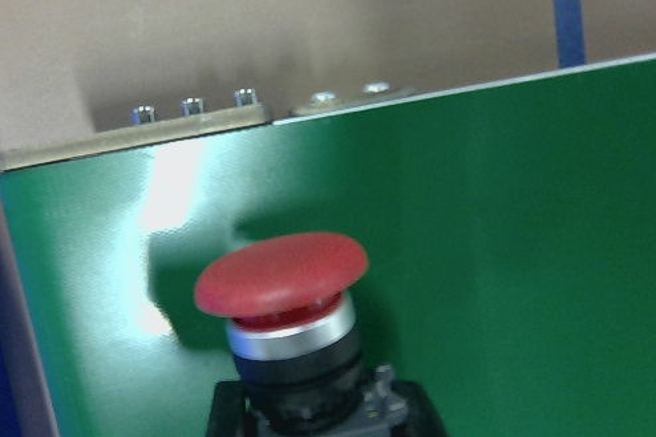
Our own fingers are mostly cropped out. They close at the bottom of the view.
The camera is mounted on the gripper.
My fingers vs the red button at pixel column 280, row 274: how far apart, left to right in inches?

About 0.5 inches left, I think.

